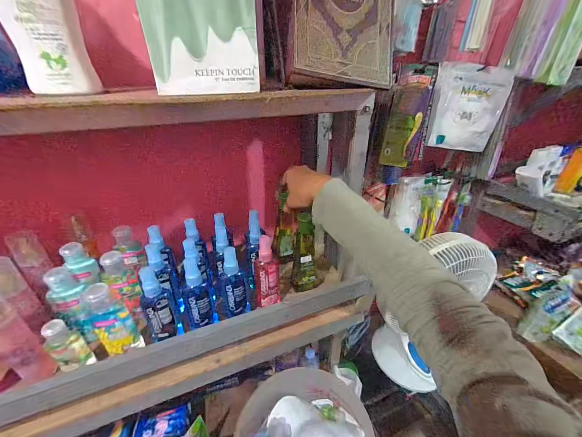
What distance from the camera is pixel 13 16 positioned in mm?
227

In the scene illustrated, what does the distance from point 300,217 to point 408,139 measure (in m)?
0.32

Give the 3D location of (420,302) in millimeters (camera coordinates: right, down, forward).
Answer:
(154, 100, 306)

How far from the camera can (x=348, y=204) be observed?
14.48 inches

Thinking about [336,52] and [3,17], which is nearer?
[3,17]

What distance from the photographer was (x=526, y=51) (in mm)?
537

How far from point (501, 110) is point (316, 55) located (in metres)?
0.52

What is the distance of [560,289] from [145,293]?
3.792ft

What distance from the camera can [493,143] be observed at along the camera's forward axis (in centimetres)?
67.0

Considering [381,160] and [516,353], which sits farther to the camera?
[381,160]

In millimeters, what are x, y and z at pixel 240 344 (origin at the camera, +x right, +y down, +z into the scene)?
(-81, 199, 405)

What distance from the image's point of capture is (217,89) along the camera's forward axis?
0.28 metres

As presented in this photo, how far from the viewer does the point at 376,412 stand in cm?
96.8

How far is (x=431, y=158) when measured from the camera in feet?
2.53

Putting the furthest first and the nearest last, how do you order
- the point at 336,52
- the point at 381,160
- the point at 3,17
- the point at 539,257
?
the point at 539,257 → the point at 381,160 → the point at 336,52 → the point at 3,17

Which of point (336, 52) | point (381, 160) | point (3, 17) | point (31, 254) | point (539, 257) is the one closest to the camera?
point (3, 17)

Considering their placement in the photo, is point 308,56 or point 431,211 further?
point 431,211

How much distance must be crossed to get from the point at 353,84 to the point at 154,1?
0.23 metres

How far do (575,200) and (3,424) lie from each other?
1155mm

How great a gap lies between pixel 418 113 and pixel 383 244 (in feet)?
1.17

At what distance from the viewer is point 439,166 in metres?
0.76

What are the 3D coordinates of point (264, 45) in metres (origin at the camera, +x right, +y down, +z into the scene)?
(-0.037, -0.237, 0.352)

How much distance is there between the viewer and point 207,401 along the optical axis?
0.69 metres
